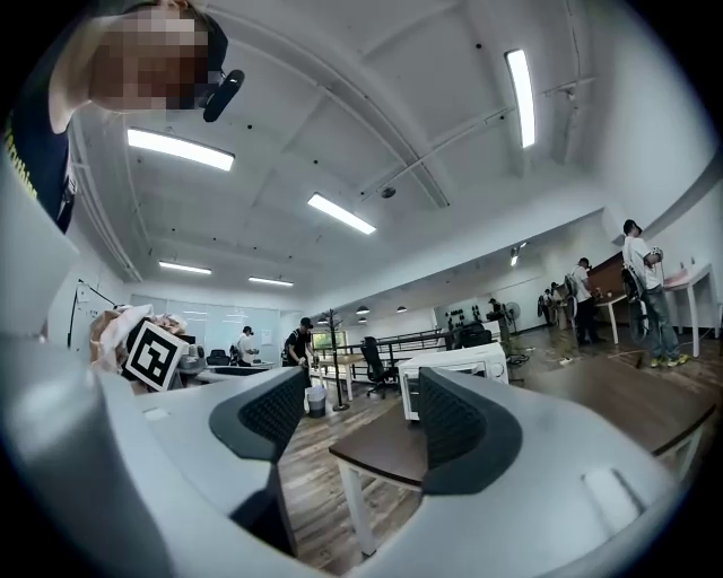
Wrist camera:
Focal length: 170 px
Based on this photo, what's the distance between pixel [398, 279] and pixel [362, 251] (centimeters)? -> About 139.7 cm apart.
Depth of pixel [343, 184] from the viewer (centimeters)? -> About 265.9 cm from the camera.
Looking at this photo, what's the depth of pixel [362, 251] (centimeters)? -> About 451.4 cm.
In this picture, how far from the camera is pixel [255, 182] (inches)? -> Roughly 90.0 in.
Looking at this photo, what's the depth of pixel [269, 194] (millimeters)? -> About 2596 mm.
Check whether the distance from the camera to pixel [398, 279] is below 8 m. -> Yes
